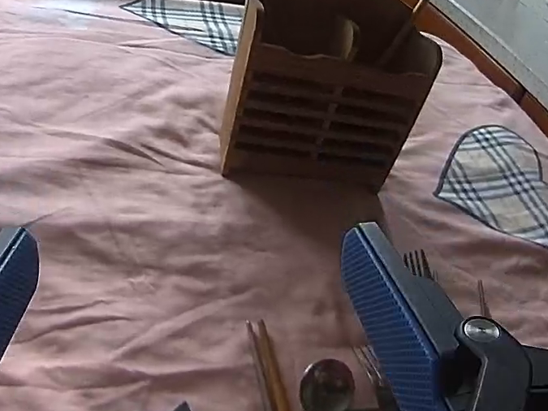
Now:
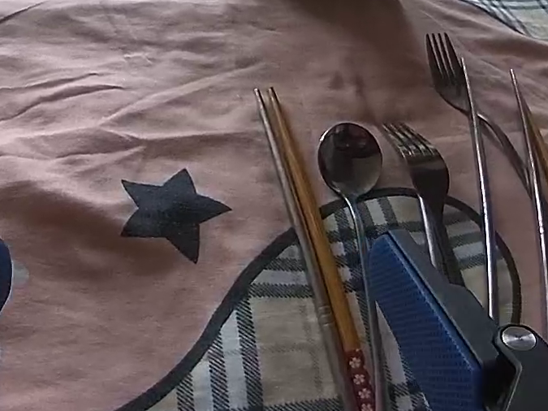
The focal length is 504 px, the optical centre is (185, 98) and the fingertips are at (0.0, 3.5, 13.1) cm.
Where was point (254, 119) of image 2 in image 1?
[245, 351]
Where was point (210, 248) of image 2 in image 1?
out of view
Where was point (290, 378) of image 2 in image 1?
out of view
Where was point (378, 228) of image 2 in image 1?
out of view
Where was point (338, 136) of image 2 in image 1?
[319, 372]
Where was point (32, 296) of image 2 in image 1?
out of view
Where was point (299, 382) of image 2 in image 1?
out of view
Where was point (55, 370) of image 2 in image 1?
out of view
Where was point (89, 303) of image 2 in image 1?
out of view
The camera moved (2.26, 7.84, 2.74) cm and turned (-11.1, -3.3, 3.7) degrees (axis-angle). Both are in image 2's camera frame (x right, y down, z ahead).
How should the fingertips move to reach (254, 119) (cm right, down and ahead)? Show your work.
Match in image 1: (245, 351)
Lens distortion: too large to triangulate
Depth by eye ≈ 25.3 cm
Right of the camera = (x − centre x) × depth ÷ focal length = (254 − 185) × 25.3 ÷ 504 = 3.5 cm
Down from the camera = (y − centre y) × depth ÷ focal length = (119 − 98) × 25.3 ÷ 504 = 1.1 cm
Offset = (right, down, depth) − fingertips = (3.5, 1.1, 25.3) − (0.0, 3.5, 13.1) = (3.5, -2.4, 12.2) cm
Between the fingers? no
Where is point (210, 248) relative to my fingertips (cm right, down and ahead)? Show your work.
Match in image 1: out of view, so can't triangulate
Depth by eye ≈ 19.8 cm
Right of the camera ≈ 1.0 cm
Down from the camera ≈ 6.1 cm
Offset = (right, down, depth) − fingertips = (1.0, 6.1, 19.8) − (0.0, 3.5, 13.1) = (1.0, 2.6, 6.7) cm
Between the fingers? no
